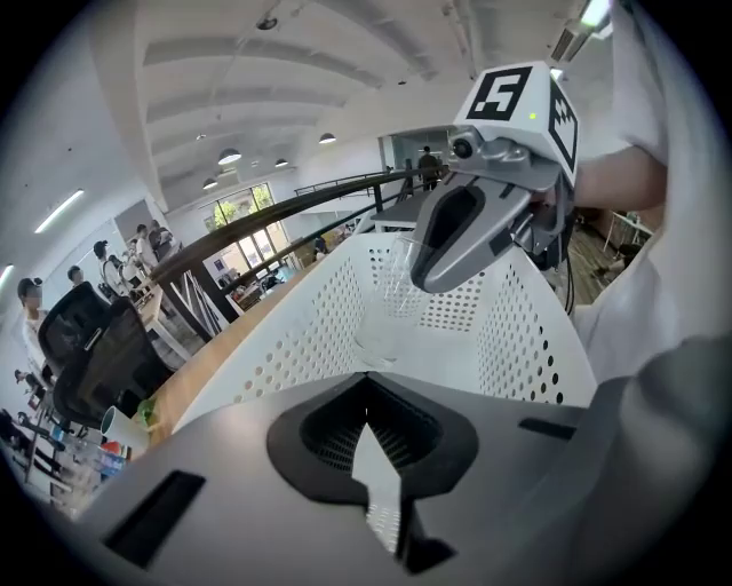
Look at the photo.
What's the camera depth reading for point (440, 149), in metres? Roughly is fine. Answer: 4.24
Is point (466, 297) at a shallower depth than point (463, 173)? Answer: No.
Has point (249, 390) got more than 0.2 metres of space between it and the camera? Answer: No.
